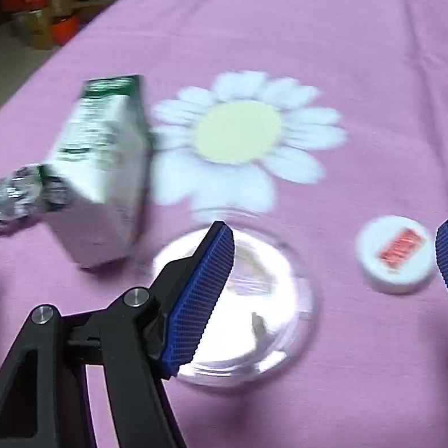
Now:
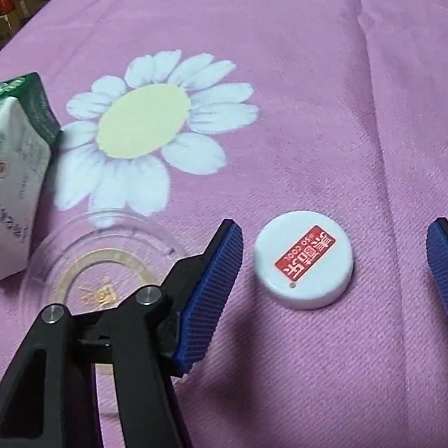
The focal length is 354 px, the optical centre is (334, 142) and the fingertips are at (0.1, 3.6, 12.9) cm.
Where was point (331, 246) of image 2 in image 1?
[420, 244]
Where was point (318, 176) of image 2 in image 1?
[402, 190]
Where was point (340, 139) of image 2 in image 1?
[417, 162]
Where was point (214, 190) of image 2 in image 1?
[315, 196]
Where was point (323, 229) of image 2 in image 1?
[413, 231]
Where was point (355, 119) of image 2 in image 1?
[427, 146]
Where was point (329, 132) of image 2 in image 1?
[407, 156]
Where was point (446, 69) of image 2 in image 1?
out of view
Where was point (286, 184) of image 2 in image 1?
[377, 196]
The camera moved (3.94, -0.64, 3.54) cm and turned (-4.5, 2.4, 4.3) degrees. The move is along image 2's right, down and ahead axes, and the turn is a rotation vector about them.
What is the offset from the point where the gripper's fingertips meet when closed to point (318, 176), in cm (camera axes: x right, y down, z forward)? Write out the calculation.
Same point in image 1: (402, 190)
Lens distortion: small
Corrected for the turn = (402, 190) rotated by (4.5, -2.4, -4.3) degrees = (389, 157)
Shift in x = 389 − 318 = 71 px
Pixels from centre = 389 − 334 = 55 px
Depth = (focal length × move right − pixels from centre × move ahead) / shift = (354 × 3.94 − 55 × 3.54) / 71 = (1394.76 − 194.7) / 71 = 1200.06 / 71 = 16.9 cm
Right of the camera = (x − centre x) × depth / focal length = (318 − 334) × 16.9 / 354 = -0.8 cm
Down from the camera = (y − centre y) × depth / focal length = (176 − 142) × 16.9 / 354 = 1.6 cm
Offset = (right, down, depth) − fingertips = (-0.8, 1.6, 16.9) − (0.1, 3.6, 12.9) = (-0.9, -2.0, 4.0) cm
Between the fingers? no
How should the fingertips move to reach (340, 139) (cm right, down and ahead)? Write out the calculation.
Same point in image 1: (417, 162)
Lens distortion: small
Corrected for the turn = (417, 162) rotated by (4.5, -2.4, -4.3) degrees = (402, 128)
Shift in x = 402 − 340 = 62 px
Pixels from centre = 402 − 334 = 68 px
Depth = (focal length × move right − pixels from centre × move ahead) / shift = (354 × 3.94 − 68 × 3.54) / 62 = (1394.76 − 240.72) / 62 = 1154.04 / 62 = 18.6 cm
Right of the camera = (x − centre x) × depth / focal length = (340 − 334) × 18.6 / 354 = 0.3 cm
Down from the camera = (y − centre y) × depth / focal length = (139 − 142) × 18.6 / 354 = -0.2 cm
Offset = (right, down, depth) − fingertips = (0.3, -0.2, 18.6) − (0.1, 3.6, 12.9) = (0.2, -3.8, 5.7) cm
Between the fingers? no
